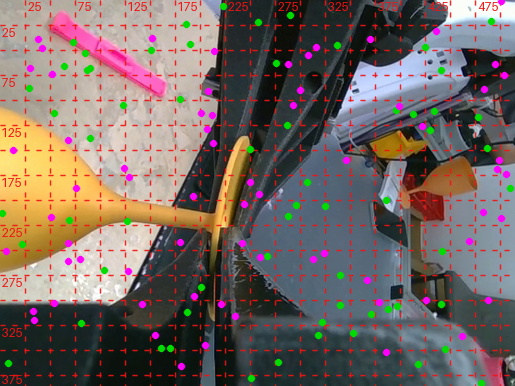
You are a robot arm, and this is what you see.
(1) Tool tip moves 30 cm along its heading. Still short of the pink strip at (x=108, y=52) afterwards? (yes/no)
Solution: yes
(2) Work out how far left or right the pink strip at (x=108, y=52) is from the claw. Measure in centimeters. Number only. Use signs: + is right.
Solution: -16.0
